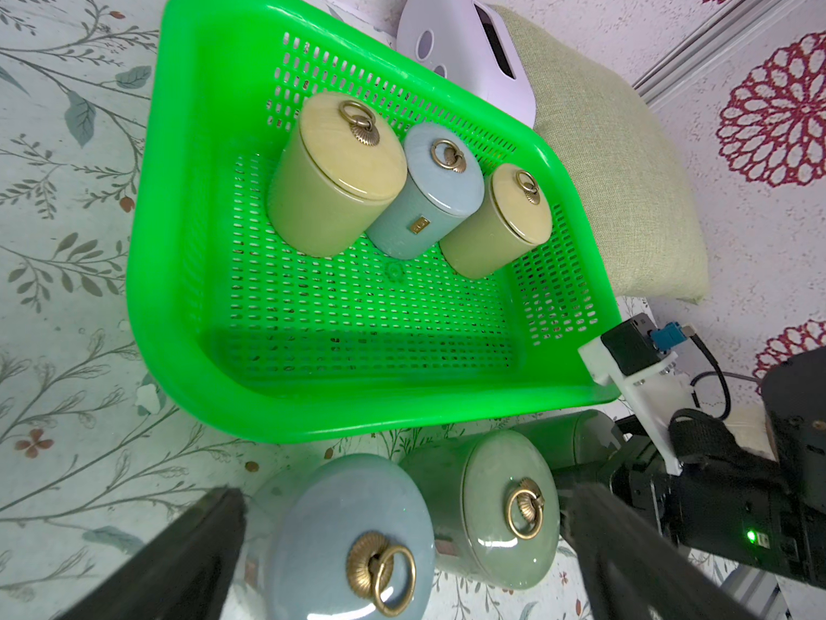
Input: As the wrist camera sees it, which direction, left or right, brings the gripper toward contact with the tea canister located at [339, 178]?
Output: Left.
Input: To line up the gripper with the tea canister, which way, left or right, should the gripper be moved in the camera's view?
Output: Left.
